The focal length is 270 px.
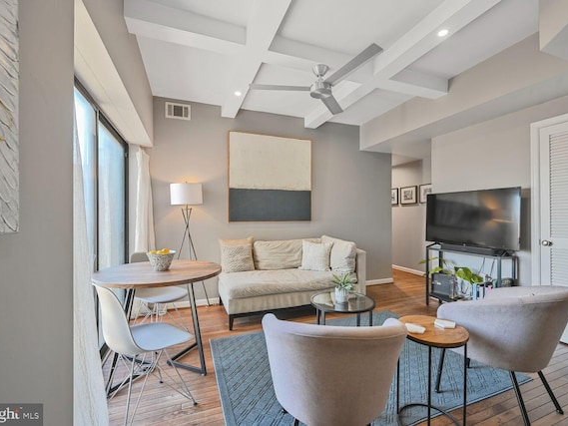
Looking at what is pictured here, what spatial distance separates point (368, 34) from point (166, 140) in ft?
9.41

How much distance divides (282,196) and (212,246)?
4.40ft

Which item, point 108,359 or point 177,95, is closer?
point 108,359

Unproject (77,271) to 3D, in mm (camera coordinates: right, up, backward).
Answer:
(-832, -238, -1118)

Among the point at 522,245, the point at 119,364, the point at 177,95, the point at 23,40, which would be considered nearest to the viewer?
the point at 23,40

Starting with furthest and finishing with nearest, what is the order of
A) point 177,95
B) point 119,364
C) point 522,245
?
1. point 177,95
2. point 522,245
3. point 119,364

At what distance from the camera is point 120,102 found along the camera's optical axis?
233 centimetres

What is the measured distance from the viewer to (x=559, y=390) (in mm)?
1960

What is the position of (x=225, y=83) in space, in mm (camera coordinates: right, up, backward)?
(-721, 1608, -3357)

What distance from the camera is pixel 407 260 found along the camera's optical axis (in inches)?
245

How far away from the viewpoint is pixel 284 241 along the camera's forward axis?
4194 millimetres

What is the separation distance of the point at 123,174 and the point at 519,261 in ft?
16.4

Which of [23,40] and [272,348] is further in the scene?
[272,348]

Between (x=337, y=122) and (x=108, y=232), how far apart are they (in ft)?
12.4

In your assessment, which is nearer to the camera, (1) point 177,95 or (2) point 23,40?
(2) point 23,40

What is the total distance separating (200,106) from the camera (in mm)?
3984

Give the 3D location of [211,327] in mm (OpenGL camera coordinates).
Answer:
(-841, -1337, -3167)

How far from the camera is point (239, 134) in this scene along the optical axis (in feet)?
13.6

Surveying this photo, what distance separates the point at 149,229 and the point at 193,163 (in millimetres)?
1107

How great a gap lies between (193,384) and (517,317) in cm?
230

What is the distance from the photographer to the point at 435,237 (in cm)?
384

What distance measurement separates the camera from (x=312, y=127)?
4.48 metres

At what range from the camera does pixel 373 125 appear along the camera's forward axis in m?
4.50
